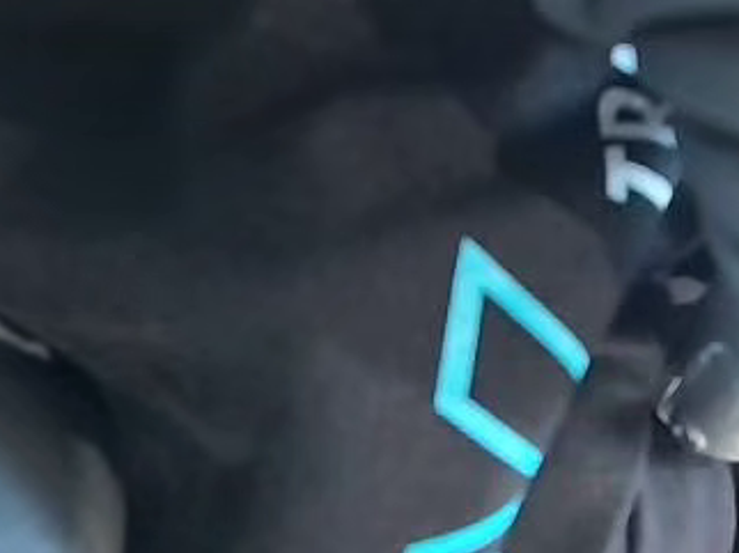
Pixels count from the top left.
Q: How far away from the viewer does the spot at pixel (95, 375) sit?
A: around 95 mm
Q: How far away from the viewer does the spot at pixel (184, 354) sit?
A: around 86 mm
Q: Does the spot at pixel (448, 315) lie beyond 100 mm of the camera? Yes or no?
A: no
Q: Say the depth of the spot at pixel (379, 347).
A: around 79 mm
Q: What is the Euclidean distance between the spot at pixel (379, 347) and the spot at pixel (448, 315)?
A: around 9 mm
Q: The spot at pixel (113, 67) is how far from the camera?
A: around 85 mm
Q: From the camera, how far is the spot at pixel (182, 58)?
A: around 83 mm
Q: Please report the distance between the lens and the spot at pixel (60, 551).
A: around 85 mm
